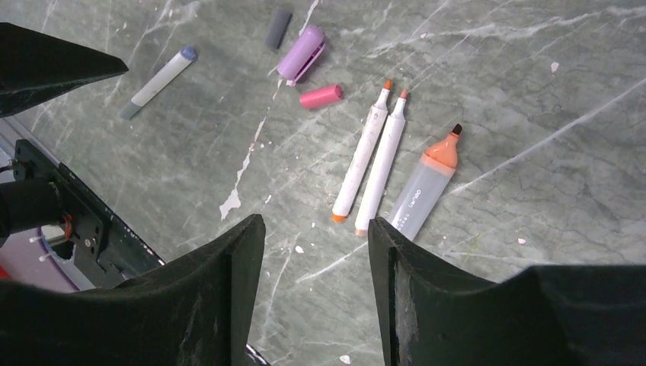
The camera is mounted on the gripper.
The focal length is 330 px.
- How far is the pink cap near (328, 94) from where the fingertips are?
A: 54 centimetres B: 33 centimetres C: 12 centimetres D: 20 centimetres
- C: 12 centimetres
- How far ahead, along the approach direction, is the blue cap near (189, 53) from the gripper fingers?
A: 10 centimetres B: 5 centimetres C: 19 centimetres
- C: 19 centimetres
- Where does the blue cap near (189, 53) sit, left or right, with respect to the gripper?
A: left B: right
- A: left
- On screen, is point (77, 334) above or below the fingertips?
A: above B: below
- B: below
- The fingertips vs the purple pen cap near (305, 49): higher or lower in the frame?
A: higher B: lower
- B: lower
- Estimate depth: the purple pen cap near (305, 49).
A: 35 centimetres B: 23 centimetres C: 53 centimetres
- B: 23 centimetres
